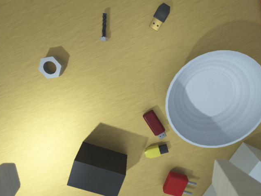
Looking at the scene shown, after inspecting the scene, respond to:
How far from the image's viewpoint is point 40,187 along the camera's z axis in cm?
33.8

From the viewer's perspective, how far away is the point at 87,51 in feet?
0.87

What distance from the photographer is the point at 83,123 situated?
0.30 m

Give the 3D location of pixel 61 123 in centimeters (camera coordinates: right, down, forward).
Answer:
(-9.8, 3.6, 29.9)

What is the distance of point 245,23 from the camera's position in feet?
0.81

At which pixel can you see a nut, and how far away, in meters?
(45, 68), 0.266 meters

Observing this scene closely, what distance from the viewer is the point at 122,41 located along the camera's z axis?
0.26m

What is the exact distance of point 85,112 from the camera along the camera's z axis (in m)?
0.29

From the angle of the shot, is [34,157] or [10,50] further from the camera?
[34,157]

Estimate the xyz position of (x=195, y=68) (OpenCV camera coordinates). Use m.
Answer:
(0.081, -0.036, 0.257)

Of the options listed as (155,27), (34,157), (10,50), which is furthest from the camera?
(34,157)

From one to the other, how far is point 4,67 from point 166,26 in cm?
21.4

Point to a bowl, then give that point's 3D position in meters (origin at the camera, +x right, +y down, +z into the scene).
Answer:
(218, 99), at (0.117, 0.001, 0.276)

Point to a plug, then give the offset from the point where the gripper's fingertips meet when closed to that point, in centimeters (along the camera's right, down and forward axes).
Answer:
(154, 124), offset (4.0, 0.2, 18.9)

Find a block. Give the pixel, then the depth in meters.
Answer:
[98,170], 0.269 meters

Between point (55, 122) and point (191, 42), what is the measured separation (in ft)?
0.70

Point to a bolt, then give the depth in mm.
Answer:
(104, 28), 249 mm

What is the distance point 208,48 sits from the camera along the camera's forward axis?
25.9 centimetres

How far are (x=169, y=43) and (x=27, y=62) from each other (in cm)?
18.4

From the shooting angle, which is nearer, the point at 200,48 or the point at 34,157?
the point at 200,48

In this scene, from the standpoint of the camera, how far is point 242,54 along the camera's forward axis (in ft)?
0.74

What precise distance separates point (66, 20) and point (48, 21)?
0.072ft
